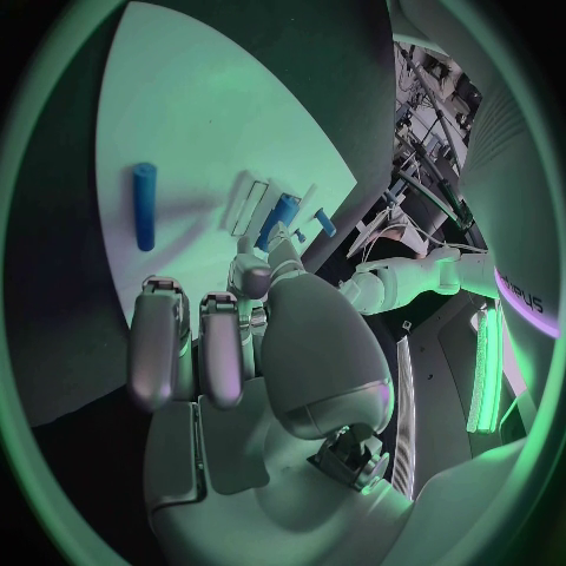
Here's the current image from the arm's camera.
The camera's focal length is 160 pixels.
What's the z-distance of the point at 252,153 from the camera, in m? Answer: ~0.113 m
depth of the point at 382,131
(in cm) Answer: ~20.0 cm
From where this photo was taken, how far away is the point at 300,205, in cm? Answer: ~21.8 cm
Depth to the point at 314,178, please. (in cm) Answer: ~19.2 cm
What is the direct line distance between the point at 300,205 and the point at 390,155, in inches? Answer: ~12.9 in
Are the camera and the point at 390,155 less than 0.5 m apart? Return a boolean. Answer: true
